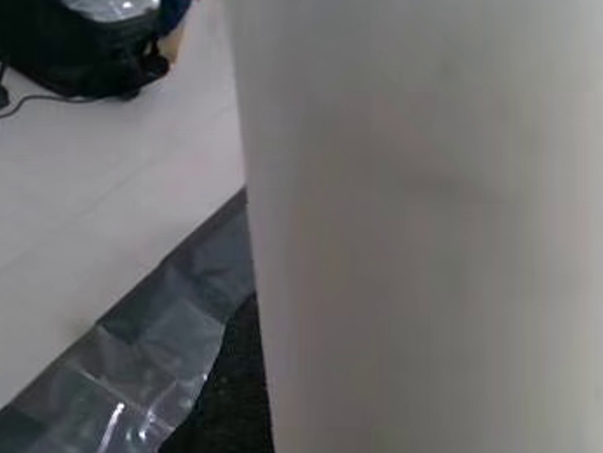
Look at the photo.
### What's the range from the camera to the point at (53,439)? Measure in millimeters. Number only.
220

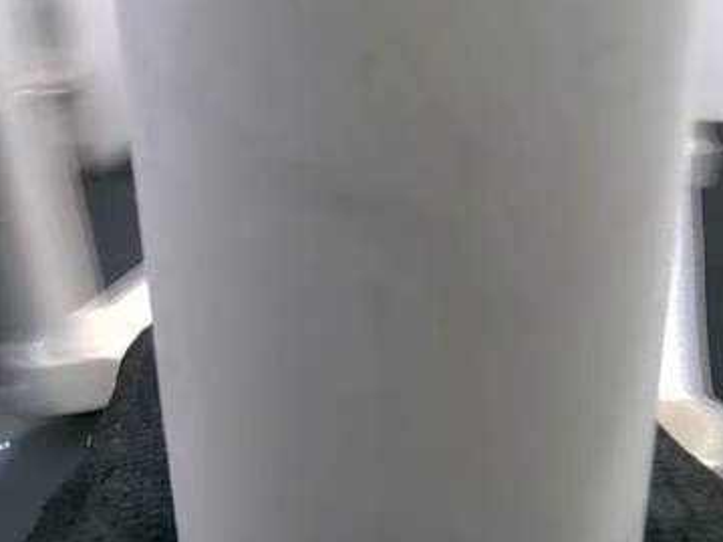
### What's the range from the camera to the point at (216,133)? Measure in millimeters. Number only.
54

